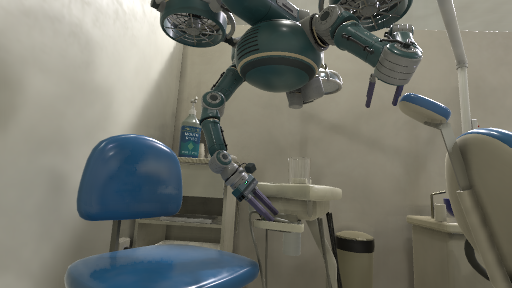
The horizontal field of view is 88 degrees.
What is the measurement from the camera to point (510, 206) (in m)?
0.664

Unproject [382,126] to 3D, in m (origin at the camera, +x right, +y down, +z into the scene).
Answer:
(0.807, -0.112, 1.690)

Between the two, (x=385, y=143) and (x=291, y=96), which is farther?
(x=385, y=143)

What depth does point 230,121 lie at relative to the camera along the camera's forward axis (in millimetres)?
1740

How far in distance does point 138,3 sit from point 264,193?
3.442ft

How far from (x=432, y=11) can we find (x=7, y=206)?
4035 millimetres

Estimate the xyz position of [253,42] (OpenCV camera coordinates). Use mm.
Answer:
(-7, -295, 771)

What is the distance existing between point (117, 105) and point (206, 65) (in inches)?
33.25

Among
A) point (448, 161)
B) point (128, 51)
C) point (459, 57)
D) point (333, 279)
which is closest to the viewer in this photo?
point (448, 161)

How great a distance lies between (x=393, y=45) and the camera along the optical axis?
1.938 ft

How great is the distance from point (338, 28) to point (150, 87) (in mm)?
1033

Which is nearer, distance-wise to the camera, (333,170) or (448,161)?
(448,161)

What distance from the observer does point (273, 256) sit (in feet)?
5.208

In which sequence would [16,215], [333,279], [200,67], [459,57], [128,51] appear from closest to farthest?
[16,215]
[333,279]
[128,51]
[459,57]
[200,67]

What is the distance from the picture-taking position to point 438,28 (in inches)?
134.93

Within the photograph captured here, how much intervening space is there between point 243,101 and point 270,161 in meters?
0.437

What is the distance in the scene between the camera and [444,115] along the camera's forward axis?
77.6cm

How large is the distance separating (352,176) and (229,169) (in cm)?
110.0

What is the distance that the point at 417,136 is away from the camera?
1670mm

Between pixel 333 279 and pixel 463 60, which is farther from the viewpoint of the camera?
pixel 463 60

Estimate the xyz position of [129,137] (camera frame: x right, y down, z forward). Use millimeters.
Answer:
(-404, -21, 847)

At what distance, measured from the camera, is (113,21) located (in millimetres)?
1043

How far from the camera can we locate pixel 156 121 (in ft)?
4.846
